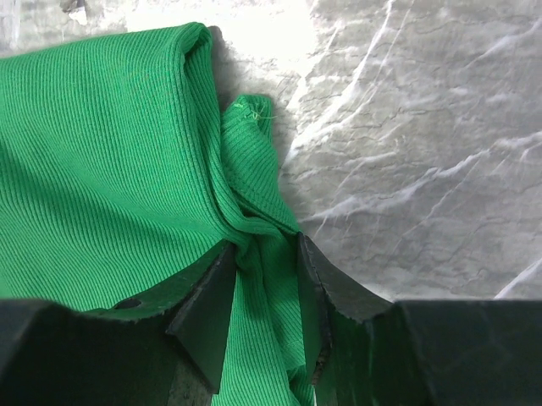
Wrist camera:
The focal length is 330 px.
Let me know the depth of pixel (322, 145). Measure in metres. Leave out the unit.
0.132
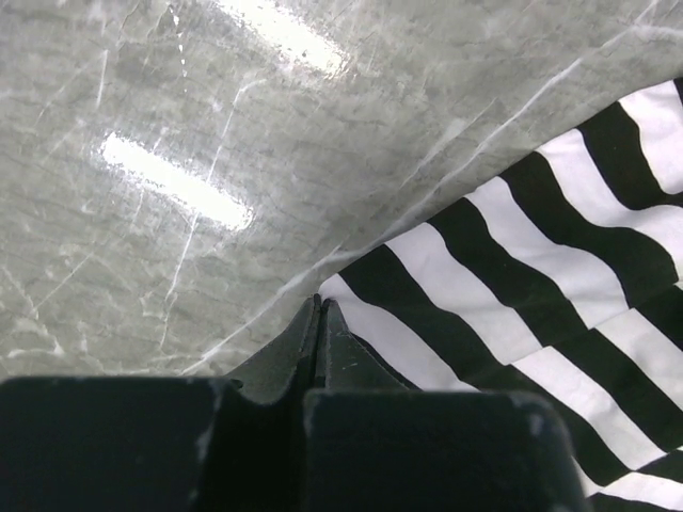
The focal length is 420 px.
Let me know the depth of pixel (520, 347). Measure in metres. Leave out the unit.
0.181
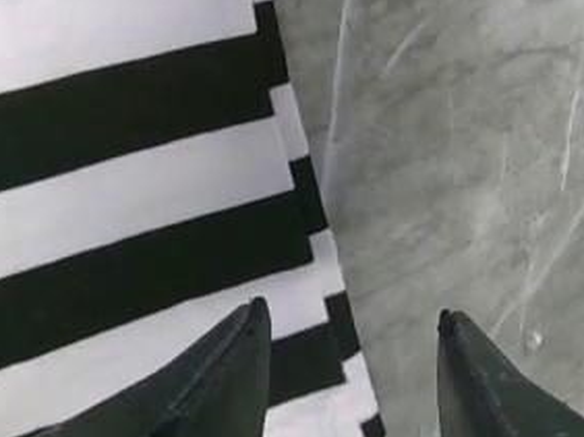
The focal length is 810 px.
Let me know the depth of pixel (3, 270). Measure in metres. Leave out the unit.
0.182
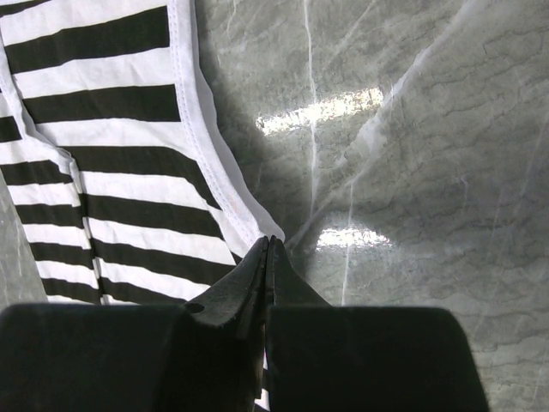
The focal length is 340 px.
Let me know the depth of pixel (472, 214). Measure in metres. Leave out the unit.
0.138
